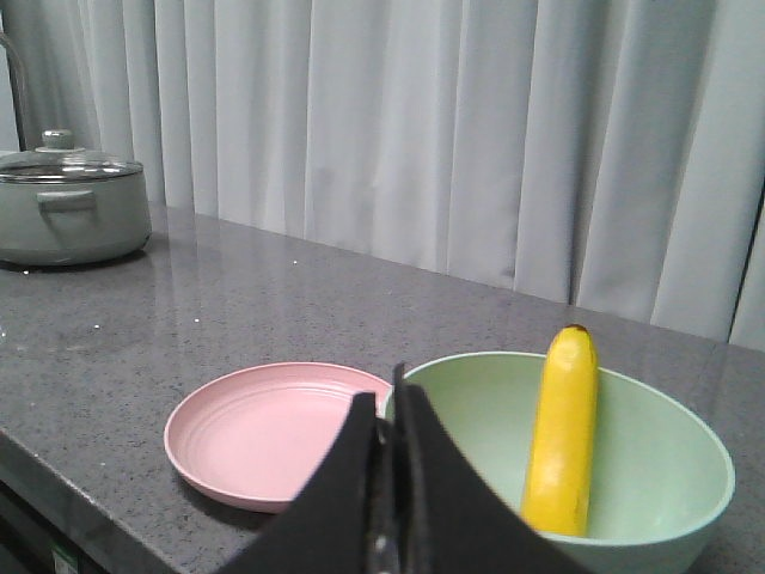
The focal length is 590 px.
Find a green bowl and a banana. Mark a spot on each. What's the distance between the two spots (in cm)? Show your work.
Green bowl: pixel (662, 469), depth ~ 38.5 cm
Banana: pixel (556, 490), depth ~ 36.7 cm
Offset in the image plane ~ 7.4 cm
Depth offset = 38.5 - 36.7 = 1.8 cm
Straight-line distance = sqrt(offset in the image plane**2 + depth offset**2) = sqrt(7.4**2 + 1.8**2) = 7.6 cm
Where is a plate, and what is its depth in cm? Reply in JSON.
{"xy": [251, 435], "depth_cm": 49.8}
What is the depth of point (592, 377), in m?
0.406
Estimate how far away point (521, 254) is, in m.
0.869
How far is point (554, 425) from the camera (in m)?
0.393
